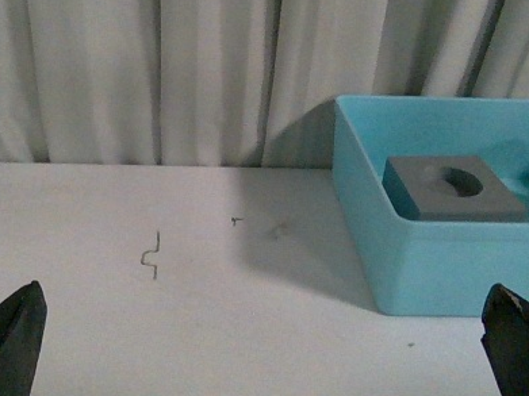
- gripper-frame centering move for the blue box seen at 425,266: right by 161 millimeters, then down by 196 millimeters
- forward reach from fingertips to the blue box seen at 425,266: 244 millimeters
